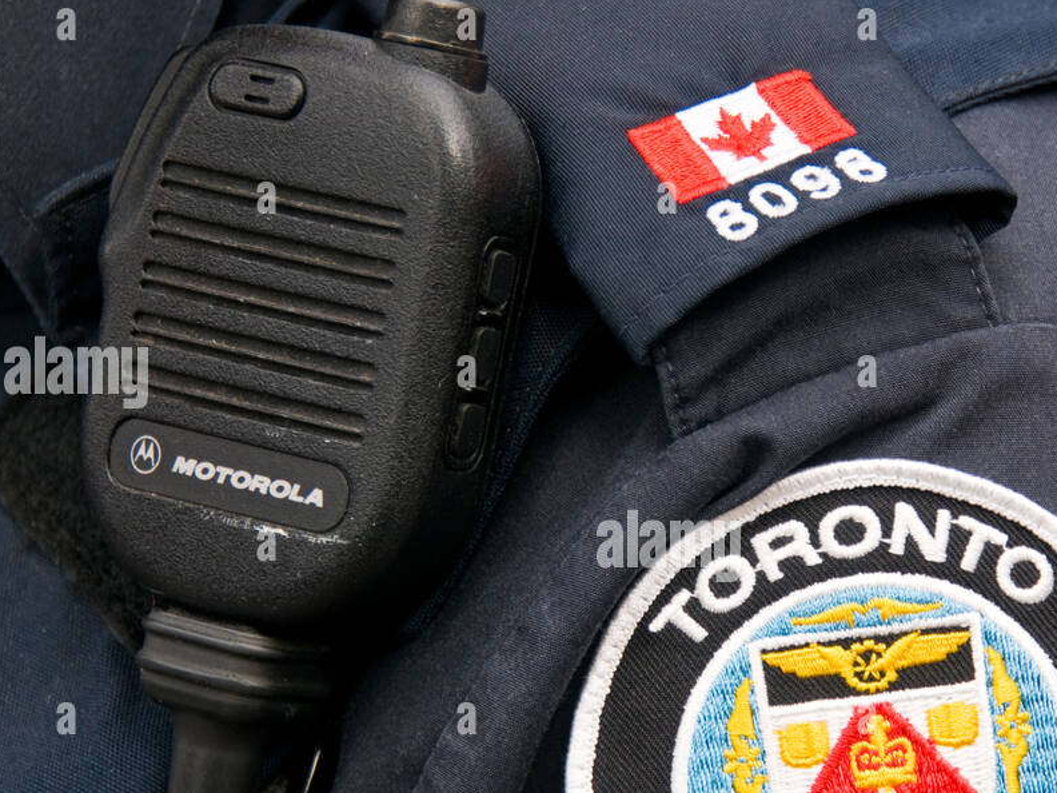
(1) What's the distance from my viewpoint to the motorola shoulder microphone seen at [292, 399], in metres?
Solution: roughly 0.395 m
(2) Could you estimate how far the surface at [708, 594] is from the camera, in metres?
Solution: roughly 0.391 m
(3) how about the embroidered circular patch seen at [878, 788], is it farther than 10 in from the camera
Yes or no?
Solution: yes
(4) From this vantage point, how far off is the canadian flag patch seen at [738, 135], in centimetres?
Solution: roughly 40.0 cm
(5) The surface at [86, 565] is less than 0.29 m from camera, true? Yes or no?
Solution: no
